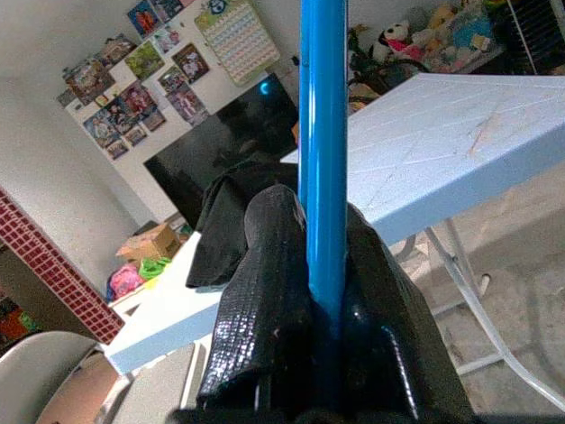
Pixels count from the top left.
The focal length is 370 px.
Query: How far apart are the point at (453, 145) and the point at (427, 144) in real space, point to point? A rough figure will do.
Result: ~0.06 m
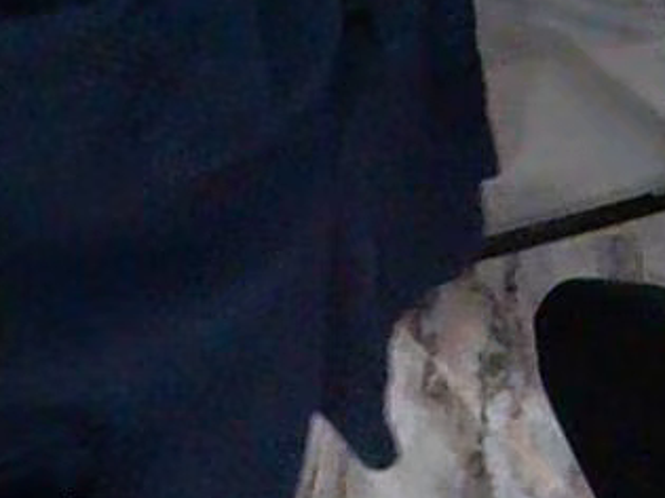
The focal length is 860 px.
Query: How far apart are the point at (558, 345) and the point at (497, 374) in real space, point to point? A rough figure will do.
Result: ~0.80 m
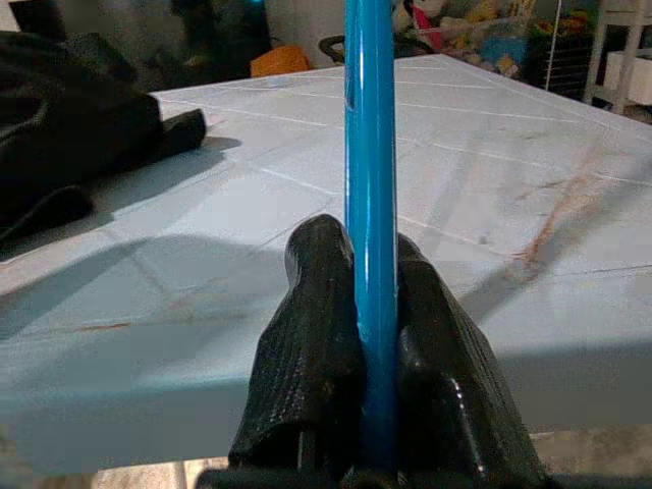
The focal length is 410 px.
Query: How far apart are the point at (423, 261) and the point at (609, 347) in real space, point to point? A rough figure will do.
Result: ~0.11 m
